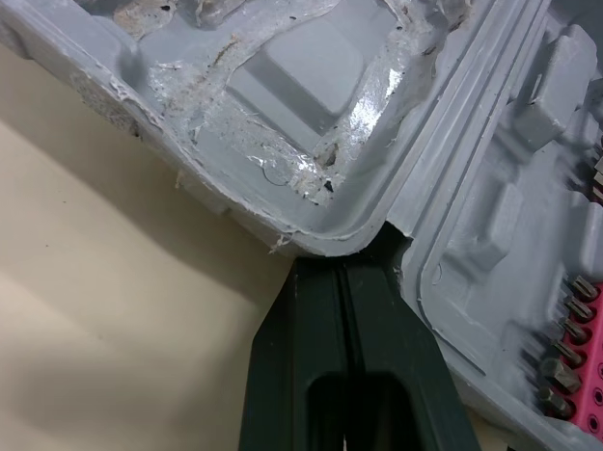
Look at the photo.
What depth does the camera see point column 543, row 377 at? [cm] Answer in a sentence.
I'd say 10.6 cm.
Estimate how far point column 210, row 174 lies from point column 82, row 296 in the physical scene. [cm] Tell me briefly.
Roughly 4.7 cm in a straight line.
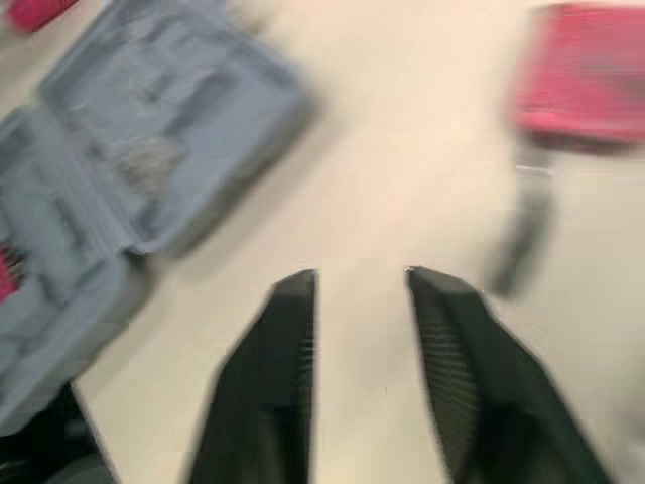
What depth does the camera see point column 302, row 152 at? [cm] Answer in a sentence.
I'd say 20.7 cm.
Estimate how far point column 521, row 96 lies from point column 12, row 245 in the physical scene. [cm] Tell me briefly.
Roughly 31.4 cm in a straight line.
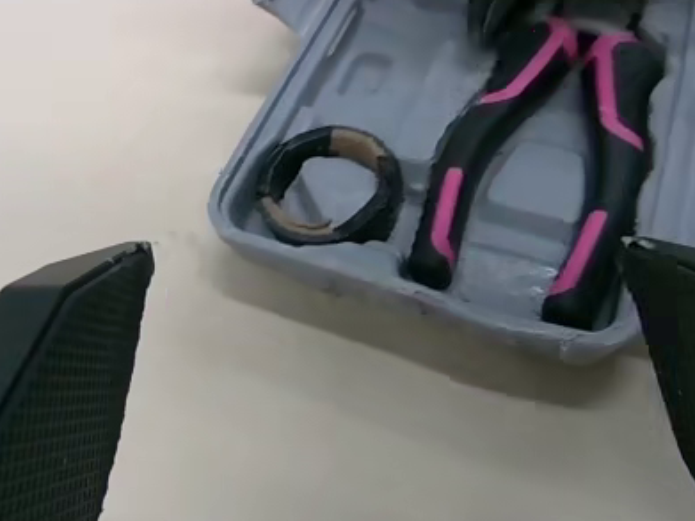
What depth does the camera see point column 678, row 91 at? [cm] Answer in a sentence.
I'd say 21.1 cm.
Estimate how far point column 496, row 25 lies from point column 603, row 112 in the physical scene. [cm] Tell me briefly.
Roughly 4.6 cm in a straight line.
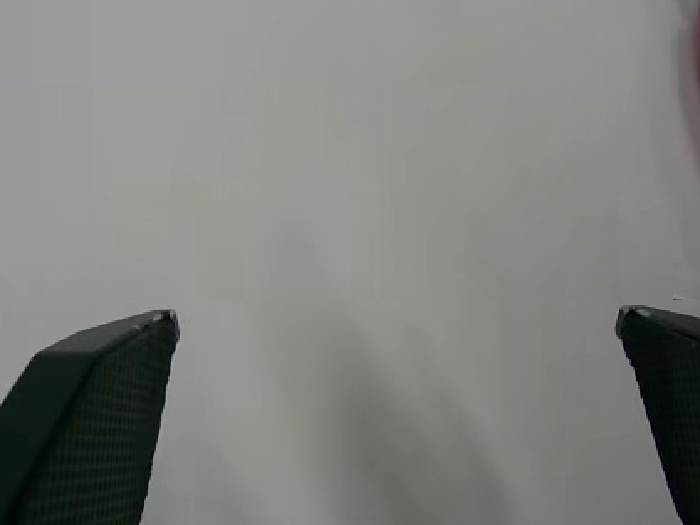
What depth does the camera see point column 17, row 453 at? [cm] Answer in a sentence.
I'd say 5.9 cm.
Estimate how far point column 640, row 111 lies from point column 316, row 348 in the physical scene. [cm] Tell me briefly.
Roughly 11.7 cm in a straight line.
